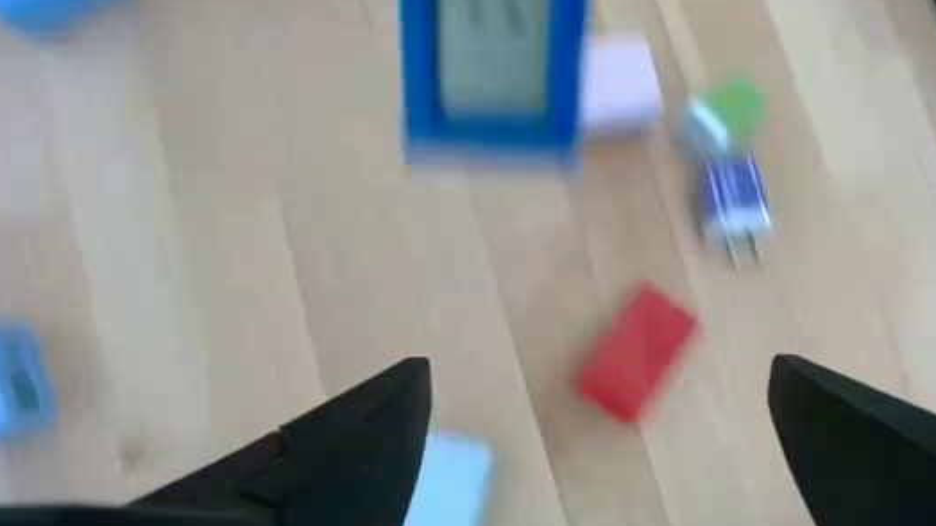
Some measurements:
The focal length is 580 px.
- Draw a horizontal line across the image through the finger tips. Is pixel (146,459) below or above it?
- Pixel (146,459) appears below the finger tips in the image.
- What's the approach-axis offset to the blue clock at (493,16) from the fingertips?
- Close to 0.018m.
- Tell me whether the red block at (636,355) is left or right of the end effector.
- For the red block at (636,355), it's right.
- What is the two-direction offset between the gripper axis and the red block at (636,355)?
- The sideways and vertical offset from the gripper's axis to the red block at (636,355) is 0.029m right and 0.073m down.
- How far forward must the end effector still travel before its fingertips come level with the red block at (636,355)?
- Approx. 0.151m.
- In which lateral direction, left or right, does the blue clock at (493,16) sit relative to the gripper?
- It's left for the blue clock at (493,16).
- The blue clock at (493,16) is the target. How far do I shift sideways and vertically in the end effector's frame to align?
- It's 0.021m left and 0.064m up in the gripper's frame.
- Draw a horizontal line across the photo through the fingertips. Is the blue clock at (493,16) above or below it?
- In the photo, the blue clock at (493,16) is above the fingertips.
